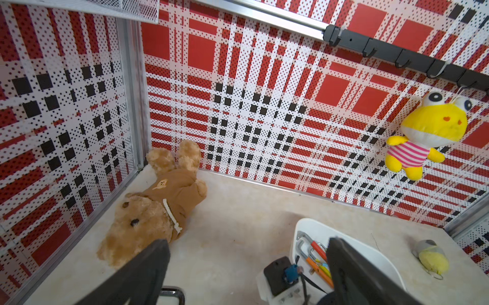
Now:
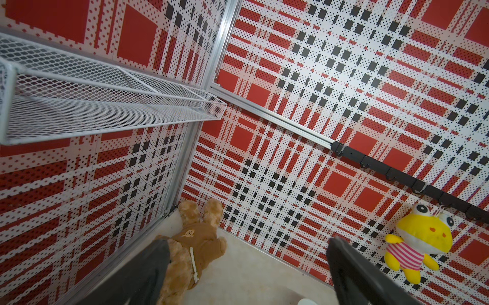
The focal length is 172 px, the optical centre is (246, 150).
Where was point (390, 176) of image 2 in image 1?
[400, 62]
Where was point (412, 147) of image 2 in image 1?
[434, 12]
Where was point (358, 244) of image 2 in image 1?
[356, 154]
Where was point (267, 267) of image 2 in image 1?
[262, 196]
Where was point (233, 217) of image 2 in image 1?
[218, 156]
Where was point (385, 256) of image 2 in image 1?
[386, 159]
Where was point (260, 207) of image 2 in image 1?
[245, 138]
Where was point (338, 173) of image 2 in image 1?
[333, 76]
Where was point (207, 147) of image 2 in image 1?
[161, 76]
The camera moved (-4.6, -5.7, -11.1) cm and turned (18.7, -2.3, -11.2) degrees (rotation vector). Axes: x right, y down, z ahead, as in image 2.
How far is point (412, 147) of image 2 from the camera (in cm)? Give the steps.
Same point in image 1: (434, 12)
Lens distortion: small, but non-square pixels can throw off triangulation
Depth ≈ 51.6 cm
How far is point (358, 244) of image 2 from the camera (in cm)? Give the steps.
Same point in image 1: (356, 154)
Lens distortion: small, but non-square pixels can throw off triangulation
Depth ≈ 63.7 cm
